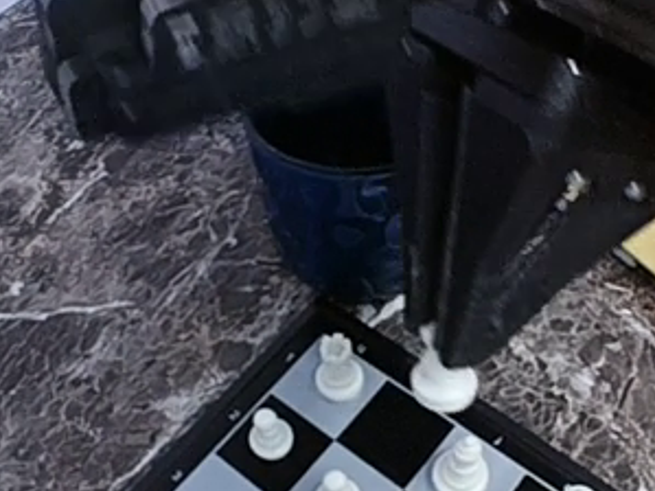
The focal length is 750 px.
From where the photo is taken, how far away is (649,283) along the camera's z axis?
0.319m

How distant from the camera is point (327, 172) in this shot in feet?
0.838

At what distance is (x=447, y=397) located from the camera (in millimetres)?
194

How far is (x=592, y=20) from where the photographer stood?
118 mm

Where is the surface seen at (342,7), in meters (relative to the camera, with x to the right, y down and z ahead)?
(0.002, -0.033, 0.101)

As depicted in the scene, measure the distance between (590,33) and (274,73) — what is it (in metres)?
0.056

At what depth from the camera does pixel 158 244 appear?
352 mm

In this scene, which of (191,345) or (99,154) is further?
(99,154)

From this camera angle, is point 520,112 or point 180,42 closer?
point 180,42

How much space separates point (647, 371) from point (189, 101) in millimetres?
257

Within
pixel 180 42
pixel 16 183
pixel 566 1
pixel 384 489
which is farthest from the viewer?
pixel 16 183

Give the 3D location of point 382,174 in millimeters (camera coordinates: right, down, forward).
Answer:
(18, -24, 254)

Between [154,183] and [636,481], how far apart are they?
0.872 feet

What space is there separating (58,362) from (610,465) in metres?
0.236

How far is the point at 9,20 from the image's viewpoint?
1.618 ft

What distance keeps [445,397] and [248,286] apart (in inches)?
6.12

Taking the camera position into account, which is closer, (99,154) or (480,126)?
(480,126)

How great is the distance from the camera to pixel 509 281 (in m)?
0.166

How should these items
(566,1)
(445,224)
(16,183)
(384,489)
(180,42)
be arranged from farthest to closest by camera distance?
(16,183), (384,489), (445,224), (566,1), (180,42)

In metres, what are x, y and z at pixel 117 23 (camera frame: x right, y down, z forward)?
(-0.027, -0.030, 0.093)

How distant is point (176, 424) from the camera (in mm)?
293

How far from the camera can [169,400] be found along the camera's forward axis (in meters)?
0.301

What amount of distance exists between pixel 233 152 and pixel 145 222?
0.060m
